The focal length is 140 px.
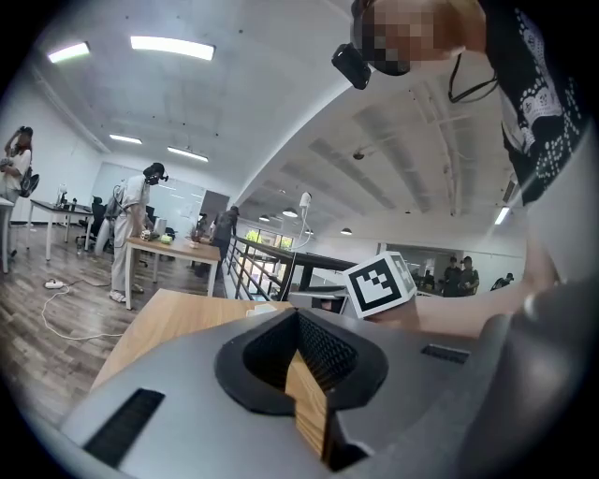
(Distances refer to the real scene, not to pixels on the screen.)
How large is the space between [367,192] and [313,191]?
2088 mm

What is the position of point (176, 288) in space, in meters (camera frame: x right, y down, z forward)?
(-1.929, 0.787, 1.770)

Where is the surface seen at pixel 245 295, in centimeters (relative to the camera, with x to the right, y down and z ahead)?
(-74.7, 80.1, 187.5)

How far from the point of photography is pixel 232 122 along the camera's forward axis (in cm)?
268.1

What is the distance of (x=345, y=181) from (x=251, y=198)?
4.415 m

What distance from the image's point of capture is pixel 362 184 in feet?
14.054

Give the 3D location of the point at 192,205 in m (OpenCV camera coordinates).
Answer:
(-3.450, -1.109, 3.930)

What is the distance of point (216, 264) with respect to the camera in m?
1.358

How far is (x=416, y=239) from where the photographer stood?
469.2 centimetres

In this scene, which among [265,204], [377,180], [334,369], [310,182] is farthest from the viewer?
[265,204]

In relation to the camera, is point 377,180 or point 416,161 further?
point 377,180

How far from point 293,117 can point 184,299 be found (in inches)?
134.80

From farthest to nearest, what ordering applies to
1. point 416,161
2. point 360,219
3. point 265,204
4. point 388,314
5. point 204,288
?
1. point 265,204
2. point 360,219
3. point 416,161
4. point 204,288
5. point 388,314

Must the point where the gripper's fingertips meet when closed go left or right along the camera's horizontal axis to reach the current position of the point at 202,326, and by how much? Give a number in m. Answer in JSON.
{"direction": "left", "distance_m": 0.294}

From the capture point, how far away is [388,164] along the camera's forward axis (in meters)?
3.023

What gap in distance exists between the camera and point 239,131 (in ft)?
9.888

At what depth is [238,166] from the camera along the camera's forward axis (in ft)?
15.379

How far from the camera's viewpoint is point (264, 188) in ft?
19.491

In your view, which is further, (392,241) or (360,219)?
(360,219)

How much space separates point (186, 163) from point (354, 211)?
7084 mm

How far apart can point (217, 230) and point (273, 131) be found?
8.786ft

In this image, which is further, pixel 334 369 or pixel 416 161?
pixel 416 161

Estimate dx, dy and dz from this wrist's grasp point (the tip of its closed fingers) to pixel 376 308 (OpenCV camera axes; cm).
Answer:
(8.5, 2.9, 3.5)

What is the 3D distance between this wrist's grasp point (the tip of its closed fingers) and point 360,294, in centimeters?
9.0

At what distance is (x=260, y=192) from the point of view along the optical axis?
624.9 centimetres

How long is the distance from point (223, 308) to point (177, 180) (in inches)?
207.60

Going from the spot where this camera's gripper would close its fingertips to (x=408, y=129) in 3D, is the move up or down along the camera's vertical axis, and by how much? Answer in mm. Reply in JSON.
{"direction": "up", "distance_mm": 2123}
